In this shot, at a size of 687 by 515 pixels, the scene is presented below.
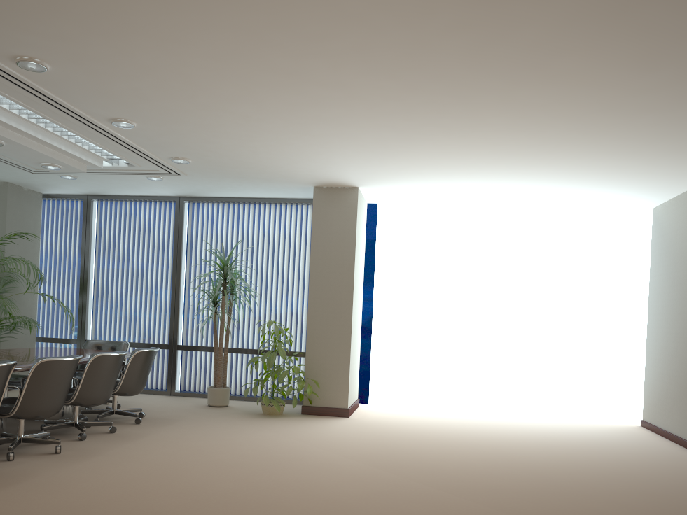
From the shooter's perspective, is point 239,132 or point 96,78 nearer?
point 96,78

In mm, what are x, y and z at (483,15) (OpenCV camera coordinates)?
(788, -1353, 3643)

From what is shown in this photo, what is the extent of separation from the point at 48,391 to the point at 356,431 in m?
3.35

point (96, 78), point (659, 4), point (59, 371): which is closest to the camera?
point (659, 4)

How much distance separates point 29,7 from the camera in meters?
3.79

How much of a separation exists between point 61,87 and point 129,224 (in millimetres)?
4861

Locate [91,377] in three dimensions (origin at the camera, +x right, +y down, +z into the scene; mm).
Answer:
(-2440, 1159, 5869)

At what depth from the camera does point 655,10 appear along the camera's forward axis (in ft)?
11.5

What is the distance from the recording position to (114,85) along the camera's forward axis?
500 cm

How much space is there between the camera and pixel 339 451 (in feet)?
19.2

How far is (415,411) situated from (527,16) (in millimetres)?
6276

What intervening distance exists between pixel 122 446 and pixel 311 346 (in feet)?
9.99

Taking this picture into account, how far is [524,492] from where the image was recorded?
4688mm

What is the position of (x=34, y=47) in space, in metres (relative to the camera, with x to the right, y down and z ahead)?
(-2.10, -1.42, 4.35)

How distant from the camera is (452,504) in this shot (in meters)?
4.29

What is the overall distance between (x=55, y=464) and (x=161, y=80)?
316 cm

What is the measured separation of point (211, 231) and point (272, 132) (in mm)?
3847

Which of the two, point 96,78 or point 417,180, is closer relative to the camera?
point 96,78

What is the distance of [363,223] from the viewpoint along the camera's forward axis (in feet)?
29.3

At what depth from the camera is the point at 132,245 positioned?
31.9 feet

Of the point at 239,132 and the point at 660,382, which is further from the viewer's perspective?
the point at 660,382

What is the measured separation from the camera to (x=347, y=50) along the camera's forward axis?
4.17 metres

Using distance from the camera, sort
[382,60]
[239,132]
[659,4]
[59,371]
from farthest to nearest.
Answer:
[239,132] > [59,371] > [382,60] > [659,4]
